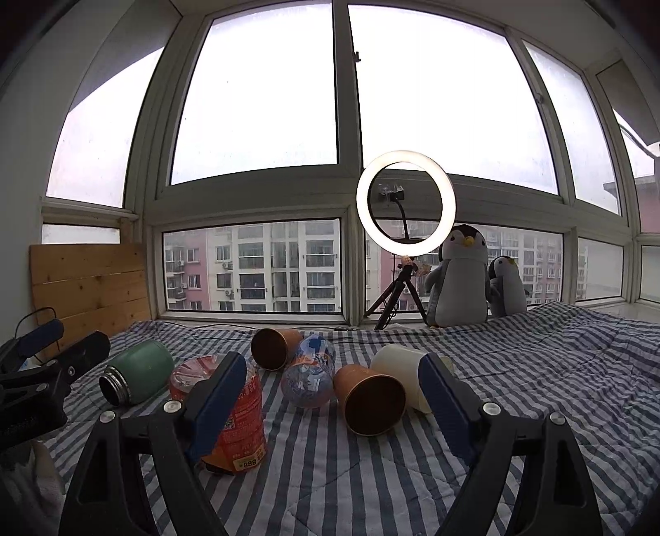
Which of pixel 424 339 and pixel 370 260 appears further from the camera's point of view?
pixel 370 260

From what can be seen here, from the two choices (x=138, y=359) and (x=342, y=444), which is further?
(x=138, y=359)

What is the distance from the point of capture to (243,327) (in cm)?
68.0

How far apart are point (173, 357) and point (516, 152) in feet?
4.011

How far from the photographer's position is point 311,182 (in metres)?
0.664

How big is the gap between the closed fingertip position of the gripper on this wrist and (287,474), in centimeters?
14.6

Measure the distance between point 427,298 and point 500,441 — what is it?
2.218 ft

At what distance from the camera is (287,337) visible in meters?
0.409

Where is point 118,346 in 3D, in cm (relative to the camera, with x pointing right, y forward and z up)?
(-50.5, 43.5, -14.2)

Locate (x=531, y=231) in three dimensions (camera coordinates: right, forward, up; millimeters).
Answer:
(734, 702, 201)

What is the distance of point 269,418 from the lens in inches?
10.53

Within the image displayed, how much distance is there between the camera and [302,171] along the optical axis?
665mm

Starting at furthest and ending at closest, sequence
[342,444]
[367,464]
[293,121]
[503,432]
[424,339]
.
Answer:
[293,121], [424,339], [342,444], [367,464], [503,432]

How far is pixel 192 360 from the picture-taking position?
212 millimetres

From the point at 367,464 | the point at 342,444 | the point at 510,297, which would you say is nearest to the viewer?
the point at 367,464

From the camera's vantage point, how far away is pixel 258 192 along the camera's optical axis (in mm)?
673

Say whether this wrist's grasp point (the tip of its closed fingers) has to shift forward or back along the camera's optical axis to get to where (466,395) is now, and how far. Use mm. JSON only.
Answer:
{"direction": "back", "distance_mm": 52}

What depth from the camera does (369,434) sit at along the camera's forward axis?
0.775ft

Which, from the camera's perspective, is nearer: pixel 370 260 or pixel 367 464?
pixel 367 464

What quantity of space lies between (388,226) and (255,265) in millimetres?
410

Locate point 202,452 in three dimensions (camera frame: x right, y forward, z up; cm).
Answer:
(-4.3, 6.4, -5.6)

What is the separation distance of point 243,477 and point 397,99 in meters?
0.975

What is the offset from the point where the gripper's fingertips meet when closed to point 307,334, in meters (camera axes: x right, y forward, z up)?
(-0.053, 0.439, -0.072)

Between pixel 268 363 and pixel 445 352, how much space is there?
33.3cm

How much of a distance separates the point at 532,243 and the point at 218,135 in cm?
116.5

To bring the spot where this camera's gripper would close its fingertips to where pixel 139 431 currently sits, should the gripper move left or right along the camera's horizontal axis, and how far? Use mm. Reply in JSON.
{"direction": "left", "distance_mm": 62}

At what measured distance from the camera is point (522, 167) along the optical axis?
676mm
